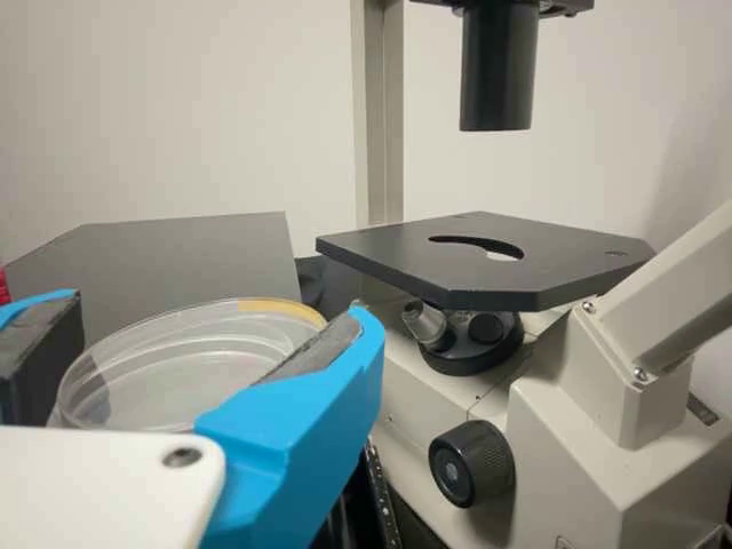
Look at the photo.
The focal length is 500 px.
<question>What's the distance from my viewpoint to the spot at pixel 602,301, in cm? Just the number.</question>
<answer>27.1</answer>
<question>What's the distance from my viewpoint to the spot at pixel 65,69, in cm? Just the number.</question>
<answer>111.8</answer>
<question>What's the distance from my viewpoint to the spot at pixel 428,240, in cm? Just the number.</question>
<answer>38.1</answer>
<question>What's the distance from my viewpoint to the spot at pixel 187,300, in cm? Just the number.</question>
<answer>34.3</answer>
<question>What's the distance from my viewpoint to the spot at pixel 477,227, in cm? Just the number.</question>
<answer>42.6</answer>
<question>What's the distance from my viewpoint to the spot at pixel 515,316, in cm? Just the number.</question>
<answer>36.7</answer>
